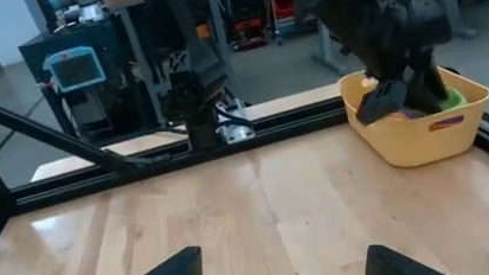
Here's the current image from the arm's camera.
What is the depth gap between the gripper fingertips and the yellow basket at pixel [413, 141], along the approach direction only?

About 0.381 metres, forward only.

Which way, and how far, should the hand shift sideways to be centered on the yellow basket?

About 0.202 metres to the right.

